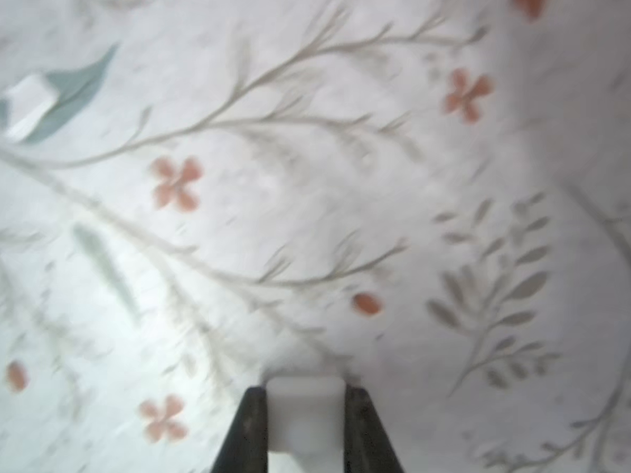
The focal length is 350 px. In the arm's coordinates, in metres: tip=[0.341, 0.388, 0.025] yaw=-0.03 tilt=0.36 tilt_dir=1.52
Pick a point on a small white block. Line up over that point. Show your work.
Small white block: pixel (302, 409)
Going straight down, the gripper lands at: (308, 411)
Error right in the image ≈ -0.001 m
Error up in the image ≈ 0.001 m
Image right, in the arm's axes = (cos(yaw), sin(yaw)) = (cos(-0.03), sin(-0.03)) = (1.000, -0.030)
Image up, in the arm's axes = (-sin(yaw), cos(yaw)) = (0.030, 1.000)
Move = error right × image right + error up × image up = -0.001 × (1.000, -0.030) + 0.001 × (0.030, 1.000) = (-0.001, 0.001) m
New position = tip + move = (0.341, 0.388) + (-0.001, 0.001) = (0.340, 0.389) m
Length of the move = √((-0.001)² + 0.001²) = 0.001 m
Lined up before the move (within 0.02 m)? 0.001 < 0.02, so yes
